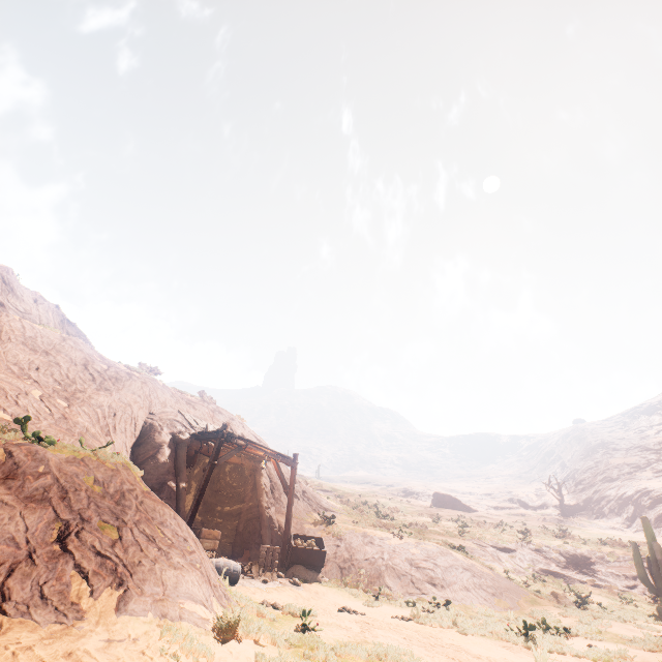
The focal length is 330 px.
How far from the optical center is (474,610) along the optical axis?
12289 millimetres

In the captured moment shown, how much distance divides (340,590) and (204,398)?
13171 mm

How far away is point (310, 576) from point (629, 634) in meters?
10.5

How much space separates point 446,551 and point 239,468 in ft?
35.8

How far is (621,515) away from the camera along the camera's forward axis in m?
45.3

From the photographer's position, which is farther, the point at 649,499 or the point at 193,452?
the point at 649,499

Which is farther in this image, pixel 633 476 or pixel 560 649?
pixel 633 476

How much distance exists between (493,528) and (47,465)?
3637cm

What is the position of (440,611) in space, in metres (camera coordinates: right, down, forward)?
(3.68, 9.46, 11.15)

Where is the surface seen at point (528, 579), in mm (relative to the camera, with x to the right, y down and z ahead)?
(10920, 13786, 18344)

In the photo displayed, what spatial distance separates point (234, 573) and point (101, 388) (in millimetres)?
8758

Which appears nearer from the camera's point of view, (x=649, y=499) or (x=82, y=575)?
(x=82, y=575)

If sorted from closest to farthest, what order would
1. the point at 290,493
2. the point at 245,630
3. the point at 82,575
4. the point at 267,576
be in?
1. the point at 82,575
2. the point at 245,630
3. the point at 267,576
4. the point at 290,493

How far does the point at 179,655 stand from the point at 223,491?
15.0m

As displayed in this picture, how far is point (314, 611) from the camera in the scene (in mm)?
8422

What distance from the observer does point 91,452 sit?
8.04m

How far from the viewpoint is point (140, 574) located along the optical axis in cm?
538

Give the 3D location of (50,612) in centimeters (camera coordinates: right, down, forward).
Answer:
(-365, 366, 430)

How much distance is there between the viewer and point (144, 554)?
5809mm

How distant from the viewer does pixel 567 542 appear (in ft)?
79.6

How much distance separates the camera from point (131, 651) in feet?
13.3

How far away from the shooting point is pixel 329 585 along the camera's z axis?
41.7 feet

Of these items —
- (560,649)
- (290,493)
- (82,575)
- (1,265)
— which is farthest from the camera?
(1,265)
